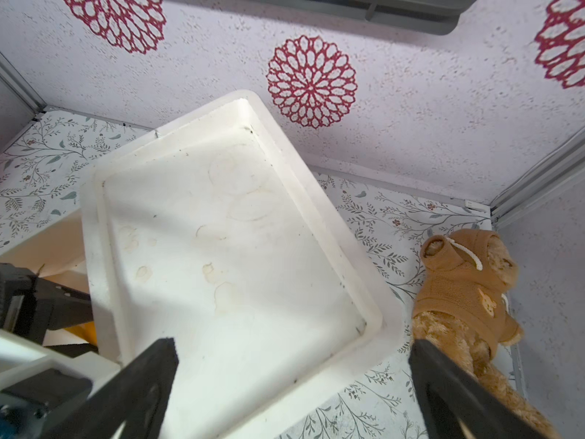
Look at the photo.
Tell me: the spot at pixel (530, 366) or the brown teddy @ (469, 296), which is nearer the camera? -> brown teddy @ (469, 296)
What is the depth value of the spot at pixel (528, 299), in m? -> 0.460
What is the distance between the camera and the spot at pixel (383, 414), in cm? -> 37.1
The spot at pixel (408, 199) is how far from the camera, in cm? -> 54.5
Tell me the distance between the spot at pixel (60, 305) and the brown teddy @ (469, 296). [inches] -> 18.5
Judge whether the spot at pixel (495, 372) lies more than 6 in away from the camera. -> Yes.
